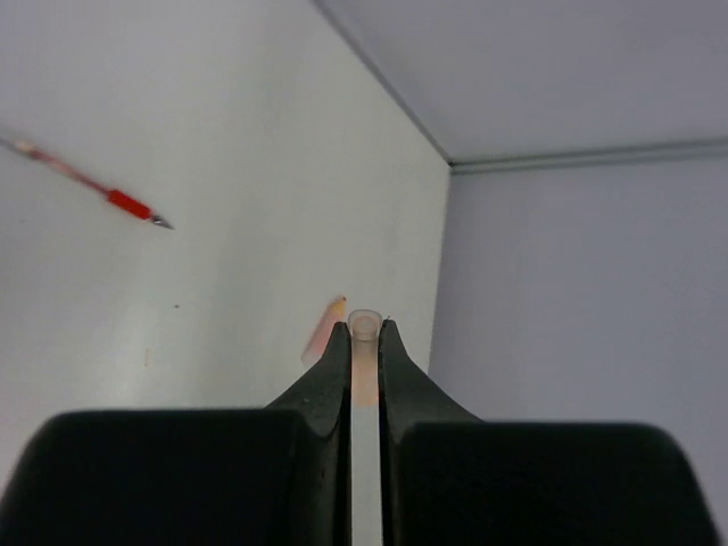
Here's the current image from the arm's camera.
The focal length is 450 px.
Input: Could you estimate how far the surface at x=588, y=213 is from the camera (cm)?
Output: Its depth is about 81.3cm.
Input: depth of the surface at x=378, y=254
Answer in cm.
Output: Roughly 64.5cm from the viewpoint.
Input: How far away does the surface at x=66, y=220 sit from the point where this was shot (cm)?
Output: Around 28.5cm.
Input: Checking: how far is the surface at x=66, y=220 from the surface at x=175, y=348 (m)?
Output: About 0.127m apart.
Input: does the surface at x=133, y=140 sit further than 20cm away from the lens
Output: yep
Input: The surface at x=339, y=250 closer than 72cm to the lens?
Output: yep
